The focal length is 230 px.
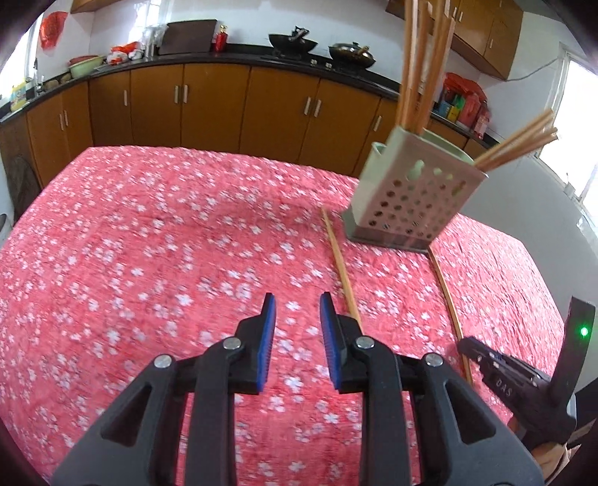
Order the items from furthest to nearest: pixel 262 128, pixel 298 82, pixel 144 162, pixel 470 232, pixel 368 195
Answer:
pixel 262 128
pixel 298 82
pixel 470 232
pixel 144 162
pixel 368 195

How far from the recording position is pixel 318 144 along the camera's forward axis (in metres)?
1.305

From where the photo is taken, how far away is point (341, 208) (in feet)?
0.998

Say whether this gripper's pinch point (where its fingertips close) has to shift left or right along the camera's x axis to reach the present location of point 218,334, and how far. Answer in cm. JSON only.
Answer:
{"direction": "left", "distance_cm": 5.9}

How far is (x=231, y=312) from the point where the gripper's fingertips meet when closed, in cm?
7.0

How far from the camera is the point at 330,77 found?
0.995m

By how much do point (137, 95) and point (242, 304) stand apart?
4.865 ft

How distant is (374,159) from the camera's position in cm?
21.9

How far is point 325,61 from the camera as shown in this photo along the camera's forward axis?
1118mm

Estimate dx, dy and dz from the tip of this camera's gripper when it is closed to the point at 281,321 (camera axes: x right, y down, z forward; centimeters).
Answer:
(-1.3, 2.7, 4.7)

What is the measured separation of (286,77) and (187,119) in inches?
24.21

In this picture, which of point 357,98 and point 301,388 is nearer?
point 301,388

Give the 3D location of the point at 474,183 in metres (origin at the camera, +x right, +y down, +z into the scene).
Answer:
(0.198, -0.068, 0.196)

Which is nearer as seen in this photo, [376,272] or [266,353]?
[266,353]

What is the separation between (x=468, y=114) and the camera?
123.6cm

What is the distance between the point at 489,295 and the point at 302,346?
0.315 meters

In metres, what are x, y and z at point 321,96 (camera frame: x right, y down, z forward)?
(0.132, -0.815, 1.074)

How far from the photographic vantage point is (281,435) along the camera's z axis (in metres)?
0.115

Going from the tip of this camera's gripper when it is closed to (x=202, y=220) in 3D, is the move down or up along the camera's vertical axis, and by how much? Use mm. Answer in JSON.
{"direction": "up", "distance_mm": 61}

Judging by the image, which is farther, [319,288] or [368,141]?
[368,141]

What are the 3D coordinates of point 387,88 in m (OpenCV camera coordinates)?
(0.689, -1.198, 1.378)

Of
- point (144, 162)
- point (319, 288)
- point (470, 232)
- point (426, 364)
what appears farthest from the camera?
point (470, 232)

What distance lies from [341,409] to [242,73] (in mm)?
1341

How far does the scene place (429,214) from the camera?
0.236 metres

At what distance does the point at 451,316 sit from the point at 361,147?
1.323 m

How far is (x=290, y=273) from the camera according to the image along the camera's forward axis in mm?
212

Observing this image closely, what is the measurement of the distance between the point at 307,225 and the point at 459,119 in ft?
6.529
